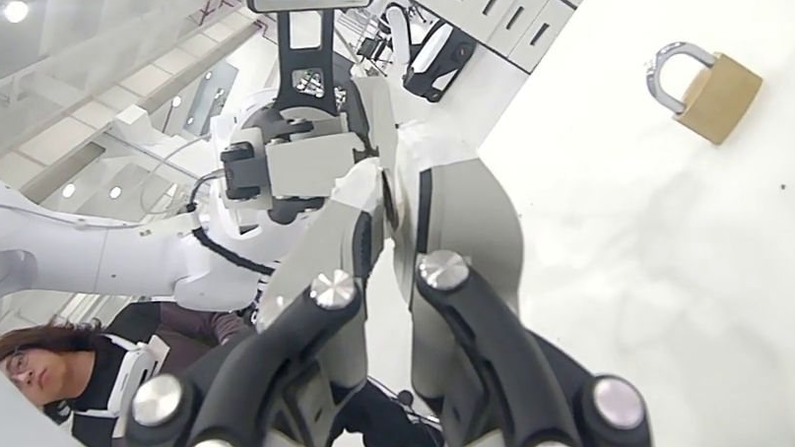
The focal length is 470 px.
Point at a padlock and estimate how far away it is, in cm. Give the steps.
Location: (724, 88)
Edges: (678, 120), (719, 53)
Apparent size = sqrt((719 - 678)^2 + (120 - 53)^2) = 79 px
Real size: about 4.2 cm
Distance = focal length * real size / apparent size = 470 * 4.2 / 79 = 25.0 cm
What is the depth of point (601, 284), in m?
0.308
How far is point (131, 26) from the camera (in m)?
5.079
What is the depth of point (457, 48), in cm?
406.5
